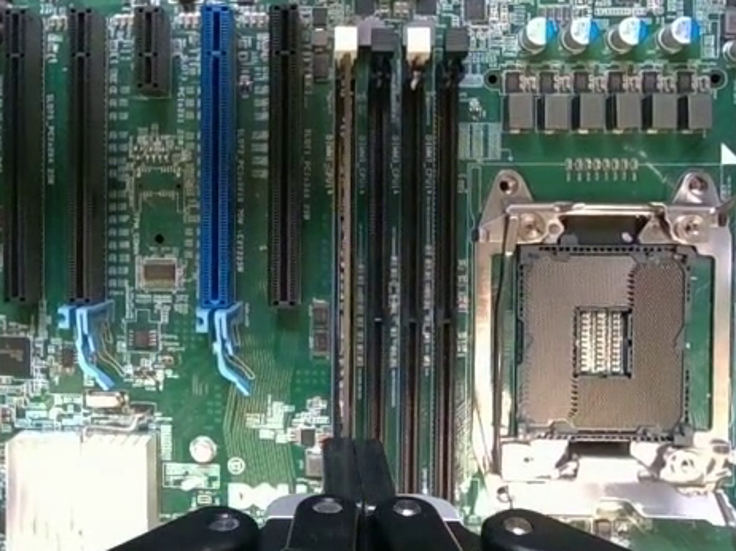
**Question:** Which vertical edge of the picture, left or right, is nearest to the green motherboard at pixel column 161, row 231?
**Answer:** Left

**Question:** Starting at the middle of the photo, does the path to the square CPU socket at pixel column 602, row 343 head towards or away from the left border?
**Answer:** Away from

